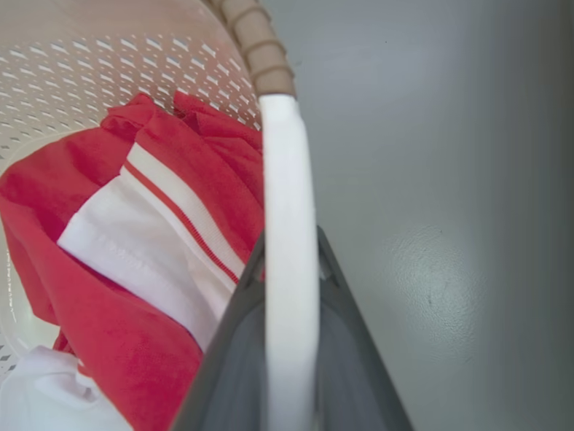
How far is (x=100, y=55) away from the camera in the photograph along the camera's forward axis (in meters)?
0.176

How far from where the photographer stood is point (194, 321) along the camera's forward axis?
0.156 m

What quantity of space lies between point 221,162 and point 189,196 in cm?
2.3

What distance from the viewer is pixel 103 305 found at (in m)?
0.150

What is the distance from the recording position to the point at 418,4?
0.357 metres

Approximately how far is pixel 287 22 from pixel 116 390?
14.95 inches

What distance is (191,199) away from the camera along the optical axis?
0.167 metres

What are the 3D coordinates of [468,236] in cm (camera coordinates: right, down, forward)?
(16.1, 1.9, 31.9)

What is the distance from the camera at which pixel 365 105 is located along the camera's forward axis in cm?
35.5

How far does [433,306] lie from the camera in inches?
12.50

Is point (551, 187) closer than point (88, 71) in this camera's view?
No

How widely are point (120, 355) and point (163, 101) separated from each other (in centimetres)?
14.0

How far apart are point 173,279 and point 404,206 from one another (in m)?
0.239

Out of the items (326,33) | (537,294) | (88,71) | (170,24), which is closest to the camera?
(170,24)

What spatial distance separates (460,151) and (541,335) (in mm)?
169

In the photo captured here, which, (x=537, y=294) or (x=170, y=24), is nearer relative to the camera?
(x=170, y=24)

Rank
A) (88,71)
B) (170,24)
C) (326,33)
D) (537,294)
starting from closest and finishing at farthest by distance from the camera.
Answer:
1. (170,24)
2. (88,71)
3. (537,294)
4. (326,33)

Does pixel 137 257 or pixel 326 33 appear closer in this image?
pixel 137 257

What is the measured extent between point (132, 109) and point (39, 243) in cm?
8.5

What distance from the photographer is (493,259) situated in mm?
311

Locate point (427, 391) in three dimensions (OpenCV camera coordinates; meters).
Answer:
(0.121, 0.152, 0.311)

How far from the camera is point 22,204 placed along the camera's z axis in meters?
0.174

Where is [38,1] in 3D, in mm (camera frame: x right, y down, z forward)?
(-104, -90, 140)
